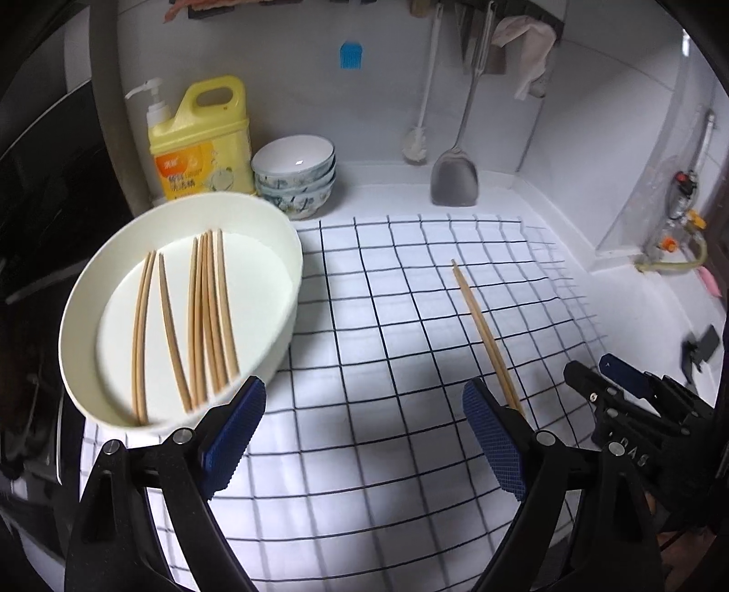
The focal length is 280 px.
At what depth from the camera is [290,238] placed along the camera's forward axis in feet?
0.854

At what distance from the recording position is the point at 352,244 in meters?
0.360

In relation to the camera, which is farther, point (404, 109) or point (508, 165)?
point (508, 165)

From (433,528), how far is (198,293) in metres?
0.325

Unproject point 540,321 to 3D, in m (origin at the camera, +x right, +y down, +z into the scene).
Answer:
(0.232, 0.023, 0.319)

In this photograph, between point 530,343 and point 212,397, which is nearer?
point 212,397

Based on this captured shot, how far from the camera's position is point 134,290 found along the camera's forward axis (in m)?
0.263

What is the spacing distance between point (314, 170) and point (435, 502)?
381 mm

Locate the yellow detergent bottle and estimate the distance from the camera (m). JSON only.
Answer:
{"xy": [203, 141], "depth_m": 0.263}

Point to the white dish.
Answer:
(292, 255)

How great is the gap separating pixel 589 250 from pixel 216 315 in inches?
23.30

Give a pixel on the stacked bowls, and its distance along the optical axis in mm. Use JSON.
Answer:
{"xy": [296, 178], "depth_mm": 316}

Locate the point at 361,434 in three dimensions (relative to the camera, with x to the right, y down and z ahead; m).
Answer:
(-0.003, 0.113, 0.225)

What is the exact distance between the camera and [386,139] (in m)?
0.419

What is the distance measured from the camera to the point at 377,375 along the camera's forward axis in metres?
0.262

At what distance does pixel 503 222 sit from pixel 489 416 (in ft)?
1.329

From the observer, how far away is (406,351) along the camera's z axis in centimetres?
28.0

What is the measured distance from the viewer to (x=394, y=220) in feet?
1.250

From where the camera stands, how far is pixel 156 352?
0.735ft

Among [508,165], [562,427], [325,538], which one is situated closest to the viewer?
[325,538]
